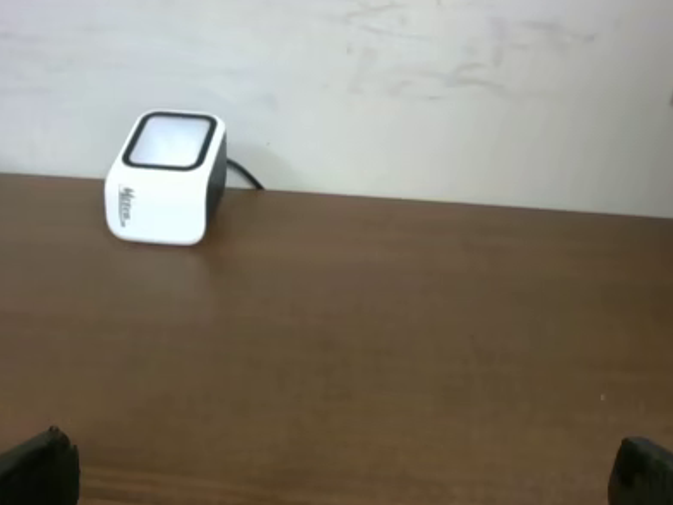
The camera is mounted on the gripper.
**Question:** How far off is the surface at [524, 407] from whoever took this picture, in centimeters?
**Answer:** ~34.8 cm

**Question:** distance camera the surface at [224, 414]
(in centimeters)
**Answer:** ~32.8 cm

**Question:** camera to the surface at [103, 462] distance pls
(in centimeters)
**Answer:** ~29.4 cm

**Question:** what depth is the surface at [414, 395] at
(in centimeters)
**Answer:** ~35.2 cm

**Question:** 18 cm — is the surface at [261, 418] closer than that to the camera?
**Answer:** no

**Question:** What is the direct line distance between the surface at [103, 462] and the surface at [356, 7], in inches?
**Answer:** ~17.8 in

